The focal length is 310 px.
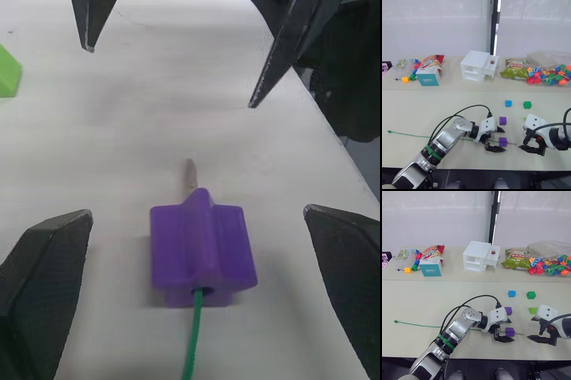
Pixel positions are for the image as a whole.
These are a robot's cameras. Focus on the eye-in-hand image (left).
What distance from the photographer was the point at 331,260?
8.8 centimetres

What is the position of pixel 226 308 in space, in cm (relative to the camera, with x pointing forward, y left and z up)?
(10.9, -1.3, -4.1)

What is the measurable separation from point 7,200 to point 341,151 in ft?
0.557

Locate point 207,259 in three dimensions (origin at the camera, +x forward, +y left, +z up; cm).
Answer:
(9.0, -0.5, -2.0)

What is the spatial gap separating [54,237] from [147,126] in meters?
0.111

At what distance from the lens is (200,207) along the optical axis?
102mm

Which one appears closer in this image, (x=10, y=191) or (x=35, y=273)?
(x=35, y=273)

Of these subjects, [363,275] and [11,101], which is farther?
[11,101]

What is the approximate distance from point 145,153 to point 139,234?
0.048 metres

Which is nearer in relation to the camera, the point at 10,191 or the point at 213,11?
the point at 10,191

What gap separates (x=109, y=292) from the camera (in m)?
0.109

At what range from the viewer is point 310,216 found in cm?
9.9

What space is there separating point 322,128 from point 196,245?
130mm

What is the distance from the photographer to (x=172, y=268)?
0.311 feet

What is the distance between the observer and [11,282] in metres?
0.059

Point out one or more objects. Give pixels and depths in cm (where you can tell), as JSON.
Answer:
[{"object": "purple block", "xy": [200, 254], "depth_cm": 9.3}, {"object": "lace", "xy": [191, 347]}]

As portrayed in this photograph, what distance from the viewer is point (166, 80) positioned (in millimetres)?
204

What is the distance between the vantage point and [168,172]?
15.0cm
